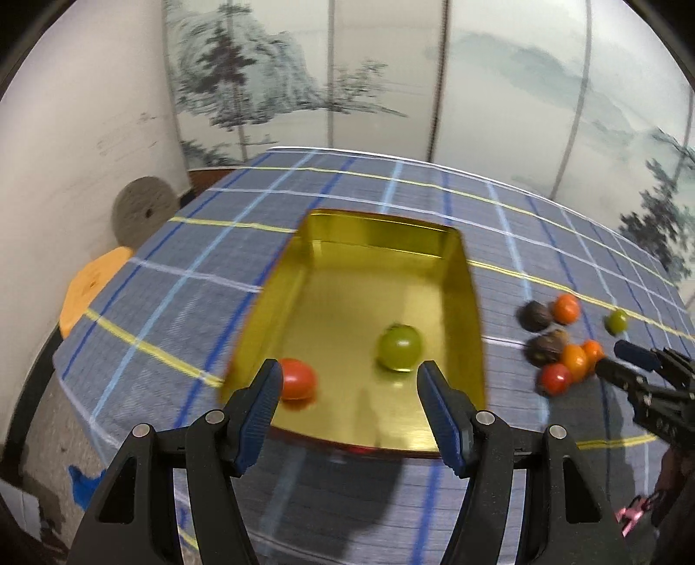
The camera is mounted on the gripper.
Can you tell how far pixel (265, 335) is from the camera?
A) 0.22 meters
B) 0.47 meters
A) 0.22 meters
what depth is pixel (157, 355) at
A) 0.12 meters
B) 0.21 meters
B) 0.21 meters
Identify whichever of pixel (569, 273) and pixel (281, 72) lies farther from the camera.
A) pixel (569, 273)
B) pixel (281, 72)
B) pixel (281, 72)
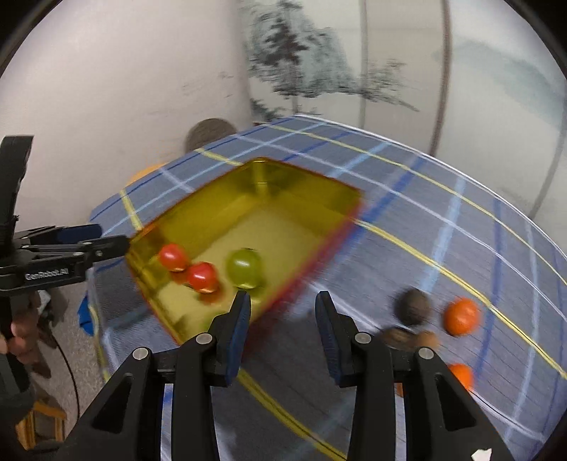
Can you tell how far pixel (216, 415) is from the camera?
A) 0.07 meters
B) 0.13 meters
B) 0.13 meters
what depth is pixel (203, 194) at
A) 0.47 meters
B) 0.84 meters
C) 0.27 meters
C) 0.27 meters
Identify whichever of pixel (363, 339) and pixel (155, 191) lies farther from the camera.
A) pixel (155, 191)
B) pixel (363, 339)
A) pixel (155, 191)
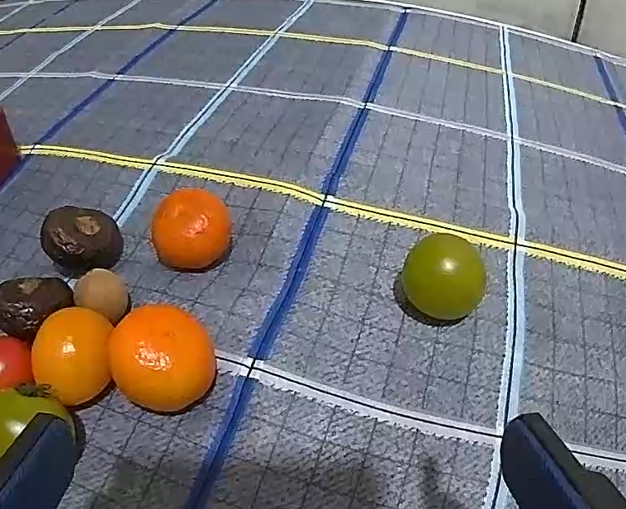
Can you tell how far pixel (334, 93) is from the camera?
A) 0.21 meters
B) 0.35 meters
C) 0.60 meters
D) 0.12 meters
B) 0.35 meters
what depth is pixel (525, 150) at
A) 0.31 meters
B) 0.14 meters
A) 0.31 meters
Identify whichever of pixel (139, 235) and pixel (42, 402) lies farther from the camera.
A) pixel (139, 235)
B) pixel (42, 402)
A) pixel (139, 235)
